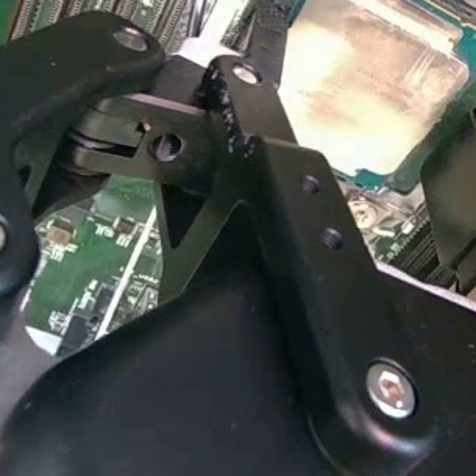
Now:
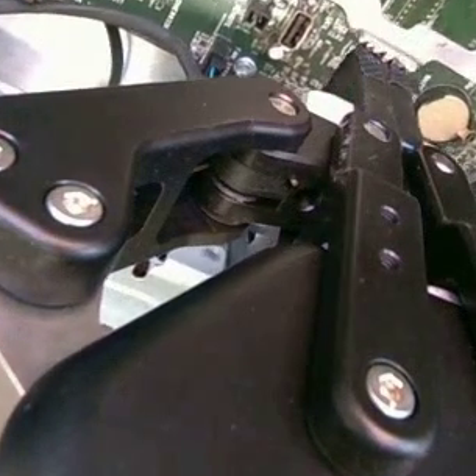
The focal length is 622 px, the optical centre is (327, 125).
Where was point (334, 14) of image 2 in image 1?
hidden
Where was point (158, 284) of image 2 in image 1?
out of view
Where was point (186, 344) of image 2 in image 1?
on the gripper
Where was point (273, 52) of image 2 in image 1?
hidden
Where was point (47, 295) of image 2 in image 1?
on the gripper
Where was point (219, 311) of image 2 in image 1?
on the gripper
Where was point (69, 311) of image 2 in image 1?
on the gripper
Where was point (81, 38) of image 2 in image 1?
out of view
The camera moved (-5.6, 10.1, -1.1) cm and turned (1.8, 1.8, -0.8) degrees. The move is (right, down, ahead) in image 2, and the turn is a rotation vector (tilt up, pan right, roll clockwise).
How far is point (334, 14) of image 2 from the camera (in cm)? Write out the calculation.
Same point in image 1: hidden, so can't triangulate
Depth by eye: about 21.1 cm
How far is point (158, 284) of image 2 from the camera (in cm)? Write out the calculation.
Same point in image 1: out of view, so can't triangulate
Depth by eye: about 16.5 cm
